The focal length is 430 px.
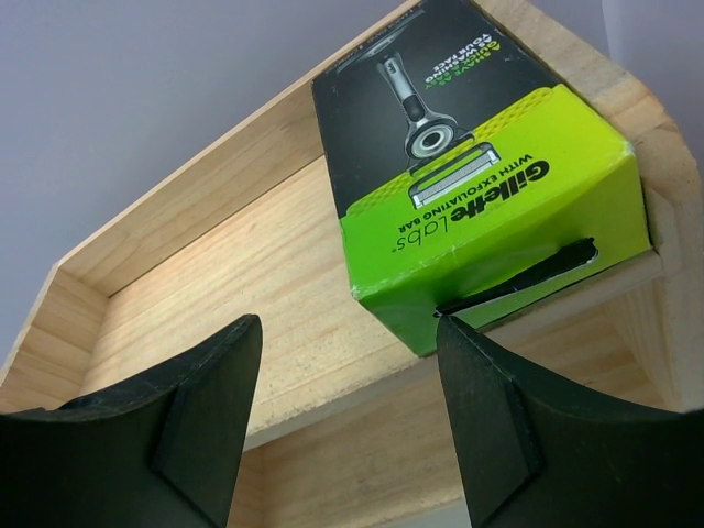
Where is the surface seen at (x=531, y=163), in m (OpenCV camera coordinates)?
(0.060, -0.033, 0.142)

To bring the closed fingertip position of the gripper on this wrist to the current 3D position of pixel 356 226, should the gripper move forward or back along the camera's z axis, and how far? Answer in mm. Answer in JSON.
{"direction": "forward", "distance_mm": 24}

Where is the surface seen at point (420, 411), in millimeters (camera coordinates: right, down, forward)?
(67, 140, 406)

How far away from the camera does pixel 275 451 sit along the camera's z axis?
0.468m

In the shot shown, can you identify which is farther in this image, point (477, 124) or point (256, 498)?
point (256, 498)

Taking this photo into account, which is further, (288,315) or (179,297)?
(179,297)

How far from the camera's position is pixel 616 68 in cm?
14.8

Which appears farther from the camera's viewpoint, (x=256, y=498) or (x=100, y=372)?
(x=256, y=498)

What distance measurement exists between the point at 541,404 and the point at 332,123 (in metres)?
0.190

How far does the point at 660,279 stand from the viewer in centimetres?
17.0

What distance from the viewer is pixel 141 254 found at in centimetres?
36.1

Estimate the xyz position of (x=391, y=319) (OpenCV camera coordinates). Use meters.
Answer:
(0.015, 0.021, 0.163)

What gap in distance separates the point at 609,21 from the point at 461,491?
1.302ft

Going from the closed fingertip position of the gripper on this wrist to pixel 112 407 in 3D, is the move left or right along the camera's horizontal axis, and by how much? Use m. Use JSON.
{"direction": "left", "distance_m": 0.036}

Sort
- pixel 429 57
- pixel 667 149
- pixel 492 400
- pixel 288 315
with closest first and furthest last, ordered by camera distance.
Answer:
pixel 492 400, pixel 667 149, pixel 429 57, pixel 288 315

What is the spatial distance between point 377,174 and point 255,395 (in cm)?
13.1

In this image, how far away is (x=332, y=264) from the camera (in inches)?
9.92

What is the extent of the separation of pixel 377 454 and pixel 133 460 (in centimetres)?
37.5

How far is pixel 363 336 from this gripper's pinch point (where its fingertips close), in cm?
6.5

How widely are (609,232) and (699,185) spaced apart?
28mm

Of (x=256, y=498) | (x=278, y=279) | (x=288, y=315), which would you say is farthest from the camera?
(x=256, y=498)

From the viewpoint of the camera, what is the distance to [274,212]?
316 millimetres

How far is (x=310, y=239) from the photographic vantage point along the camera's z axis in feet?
0.908

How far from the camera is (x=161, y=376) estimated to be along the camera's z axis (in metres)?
0.090

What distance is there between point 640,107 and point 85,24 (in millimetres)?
343

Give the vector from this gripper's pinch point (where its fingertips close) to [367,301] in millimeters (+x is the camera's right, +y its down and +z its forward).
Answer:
(9, -5, 4)

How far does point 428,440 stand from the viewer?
0.387 m
